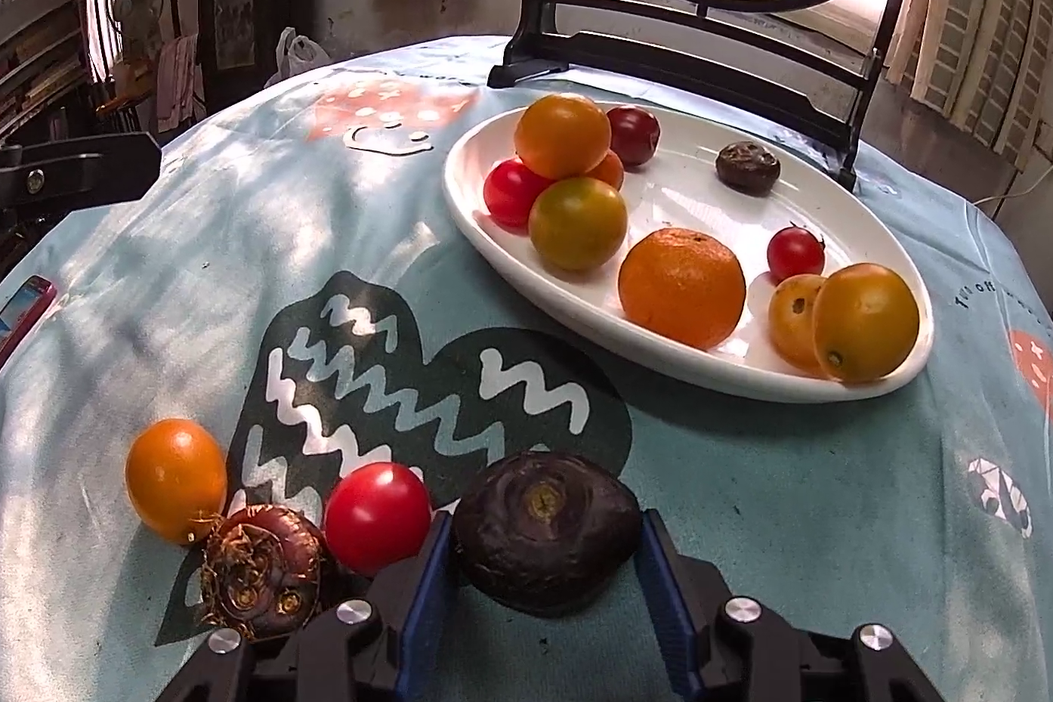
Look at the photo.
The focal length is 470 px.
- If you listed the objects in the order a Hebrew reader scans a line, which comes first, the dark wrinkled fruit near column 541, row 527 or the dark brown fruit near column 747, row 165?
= the dark brown fruit
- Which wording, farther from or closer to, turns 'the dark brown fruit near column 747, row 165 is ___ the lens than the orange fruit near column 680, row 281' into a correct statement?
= farther from
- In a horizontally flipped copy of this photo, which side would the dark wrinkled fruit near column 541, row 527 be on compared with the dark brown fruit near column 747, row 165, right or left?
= right
